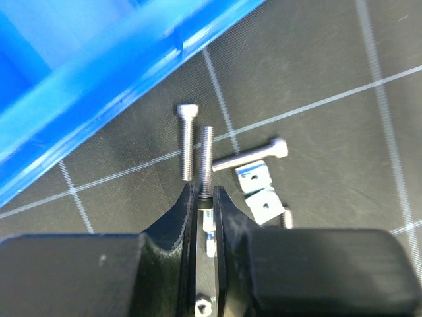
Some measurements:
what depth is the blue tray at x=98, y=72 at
7.6 cm from the camera.
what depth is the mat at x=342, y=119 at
17.3 cm from the camera.
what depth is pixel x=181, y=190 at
17.1 cm from the camera.
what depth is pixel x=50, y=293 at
2.9 cm from the camera.
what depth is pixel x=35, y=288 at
3.0 cm from the camera.
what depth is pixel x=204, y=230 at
17.1 cm from the camera.
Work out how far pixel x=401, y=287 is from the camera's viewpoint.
Its depth is about 3.0 cm.
